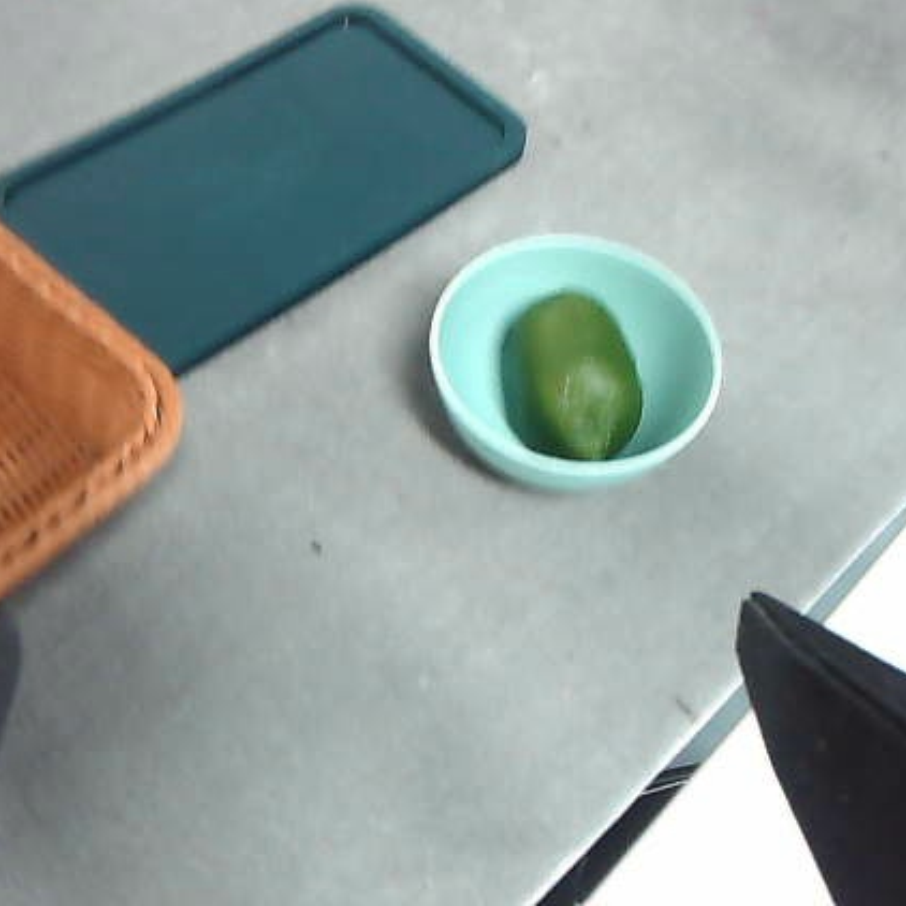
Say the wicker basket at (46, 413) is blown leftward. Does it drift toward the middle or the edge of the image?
the edge
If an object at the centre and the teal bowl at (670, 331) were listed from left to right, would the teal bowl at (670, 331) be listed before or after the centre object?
after
